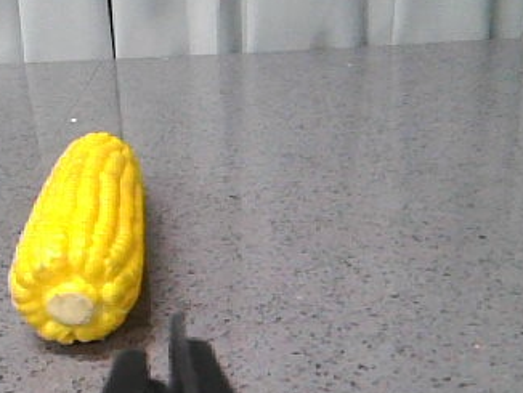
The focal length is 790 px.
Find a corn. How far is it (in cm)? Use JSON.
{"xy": [79, 260], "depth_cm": 28.9}
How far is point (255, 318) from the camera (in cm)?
31.8
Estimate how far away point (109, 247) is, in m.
0.297
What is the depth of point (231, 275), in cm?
35.3
